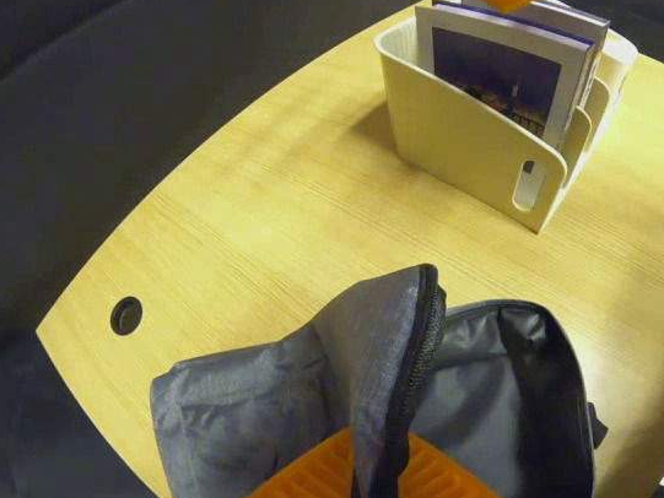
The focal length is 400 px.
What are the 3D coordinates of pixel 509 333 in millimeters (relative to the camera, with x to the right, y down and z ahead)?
(150, 79, 299)

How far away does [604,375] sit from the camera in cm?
30.6

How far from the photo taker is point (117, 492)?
22.68 inches

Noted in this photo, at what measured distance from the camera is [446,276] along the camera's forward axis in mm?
402

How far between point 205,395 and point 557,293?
385mm

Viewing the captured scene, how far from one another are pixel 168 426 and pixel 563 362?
0.377 metres

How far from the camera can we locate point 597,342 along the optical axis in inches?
12.82

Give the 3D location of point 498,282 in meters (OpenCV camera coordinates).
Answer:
(0.176, 0.038, 0.386)

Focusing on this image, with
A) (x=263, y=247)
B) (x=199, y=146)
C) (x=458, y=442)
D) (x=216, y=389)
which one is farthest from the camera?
(x=199, y=146)

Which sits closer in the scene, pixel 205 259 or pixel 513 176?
pixel 513 176

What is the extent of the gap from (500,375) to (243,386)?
0.240 m

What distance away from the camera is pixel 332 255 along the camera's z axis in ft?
1.459

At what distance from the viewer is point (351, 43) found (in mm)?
671

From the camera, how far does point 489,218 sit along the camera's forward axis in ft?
1.409

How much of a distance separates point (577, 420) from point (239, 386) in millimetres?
300

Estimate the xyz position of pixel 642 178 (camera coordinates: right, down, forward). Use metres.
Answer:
(0.425, -0.125, 0.412)

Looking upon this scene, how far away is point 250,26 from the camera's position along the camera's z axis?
0.481 metres

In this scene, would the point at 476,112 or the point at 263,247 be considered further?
the point at 263,247

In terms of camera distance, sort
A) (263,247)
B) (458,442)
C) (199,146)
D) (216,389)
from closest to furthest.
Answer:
(458,442) → (216,389) → (263,247) → (199,146)

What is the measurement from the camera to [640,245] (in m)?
0.367

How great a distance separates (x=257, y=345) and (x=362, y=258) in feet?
0.522

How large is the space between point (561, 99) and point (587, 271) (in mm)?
219

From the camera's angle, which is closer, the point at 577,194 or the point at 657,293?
the point at 657,293
